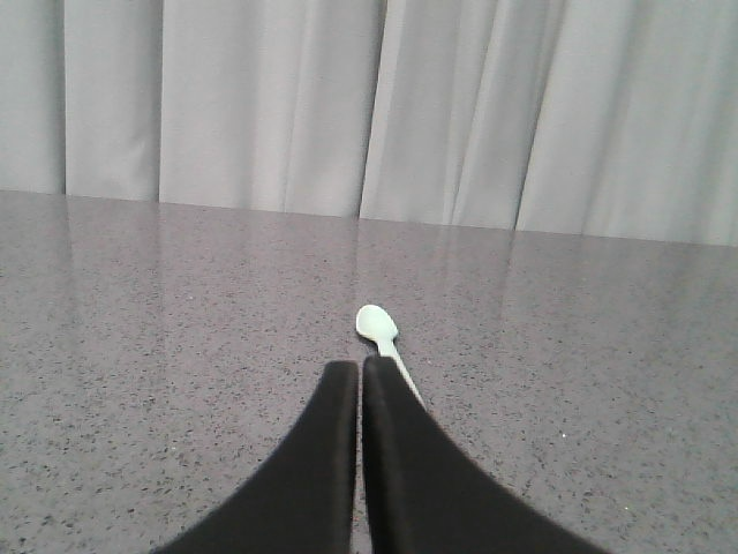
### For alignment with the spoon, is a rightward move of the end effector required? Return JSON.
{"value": true}

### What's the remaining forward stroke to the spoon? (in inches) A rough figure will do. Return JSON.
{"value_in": 11}

